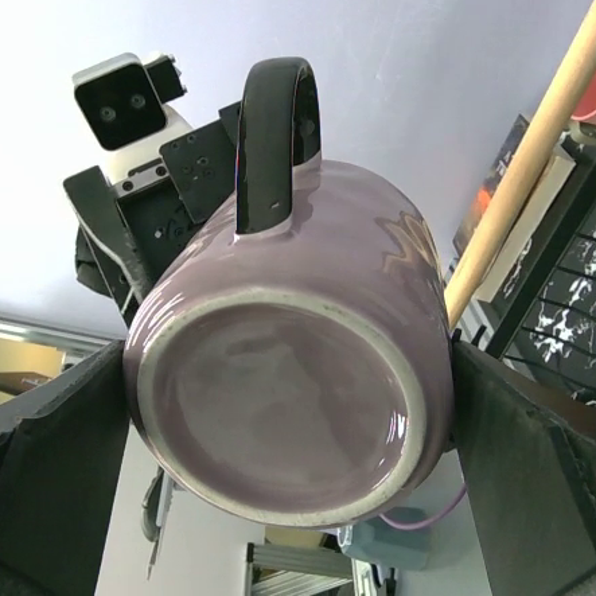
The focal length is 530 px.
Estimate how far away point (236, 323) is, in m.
0.115
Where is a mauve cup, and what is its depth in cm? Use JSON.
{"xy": [288, 366], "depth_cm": 11.8}
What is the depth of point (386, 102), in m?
0.711
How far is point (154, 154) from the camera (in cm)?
30.2
